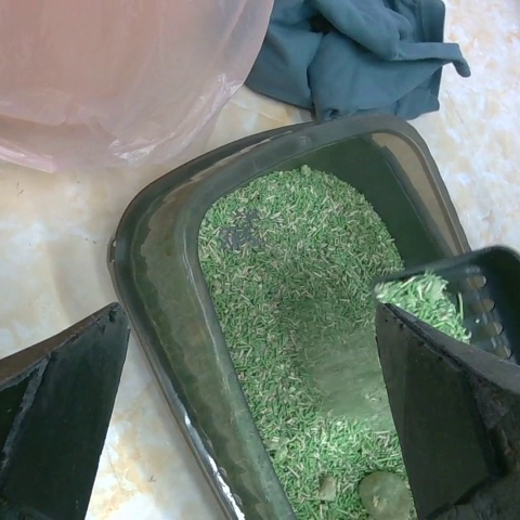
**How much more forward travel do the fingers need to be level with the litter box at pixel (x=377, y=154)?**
About 19.8cm

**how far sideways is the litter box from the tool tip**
Right: 9.8cm

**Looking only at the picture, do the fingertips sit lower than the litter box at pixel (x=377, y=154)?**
Yes

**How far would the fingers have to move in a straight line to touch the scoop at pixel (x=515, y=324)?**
About 19.9cm

